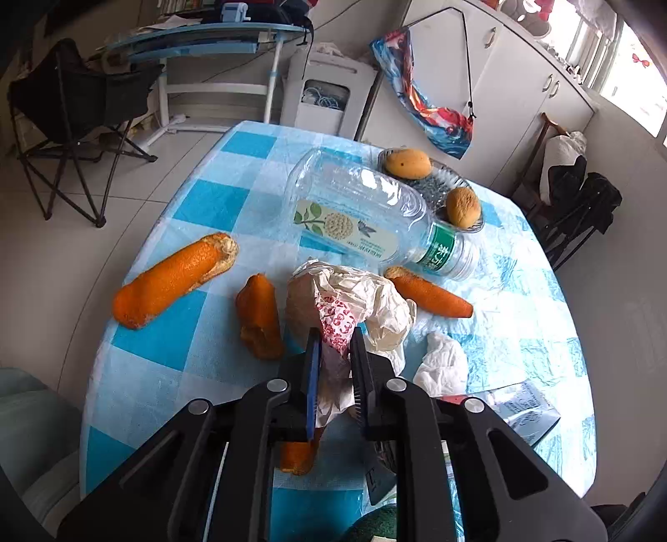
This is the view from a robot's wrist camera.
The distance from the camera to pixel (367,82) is 0.838 meters.
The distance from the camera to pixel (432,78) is 0.777 meters.
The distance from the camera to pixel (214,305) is 0.148 meters.
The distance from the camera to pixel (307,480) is 0.101 meters.
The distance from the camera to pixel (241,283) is 0.162 meters.
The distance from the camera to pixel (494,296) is 0.217 meters.
